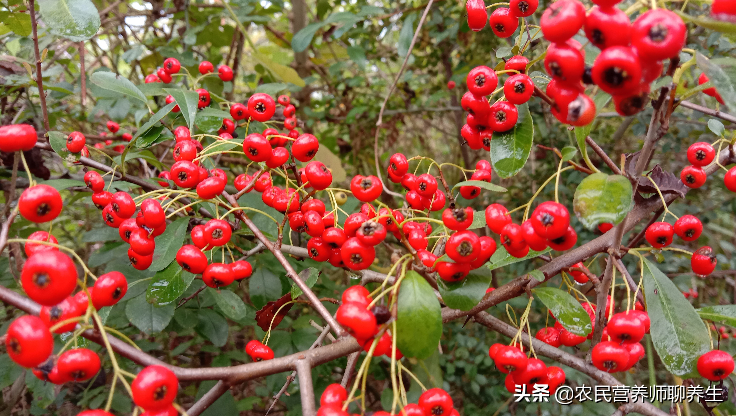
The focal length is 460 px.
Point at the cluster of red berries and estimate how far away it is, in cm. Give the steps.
Location: (500, 108)
Edge pixels: (467, 143), (522, 57)
Size in the image = √((522 − 467)² + (143 − 57)²) = 102 px
Actual size ≈ 2.3 cm
Depth = focal length × actual size ÷ size in the image = 460 × 2.3 ÷ 102 = 10.4 cm
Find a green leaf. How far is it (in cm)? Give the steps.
Location: (673, 323)
Edge pixels: (645, 258), (692, 372)
Size in the image = √((692 − 645)² + (372 − 258)²) = 123 px
Actual size ≈ 2.6 cm
Depth = focal length × actual size ÷ size in the image = 460 × 2.6 ÷ 123 = 9.7 cm
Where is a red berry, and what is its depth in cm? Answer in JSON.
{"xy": [659, 34], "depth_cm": 6.5}
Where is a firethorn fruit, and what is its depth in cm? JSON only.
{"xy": [29, 341], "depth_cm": 6.8}
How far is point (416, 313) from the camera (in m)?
0.076
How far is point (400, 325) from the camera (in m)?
0.076
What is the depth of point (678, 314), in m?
0.099
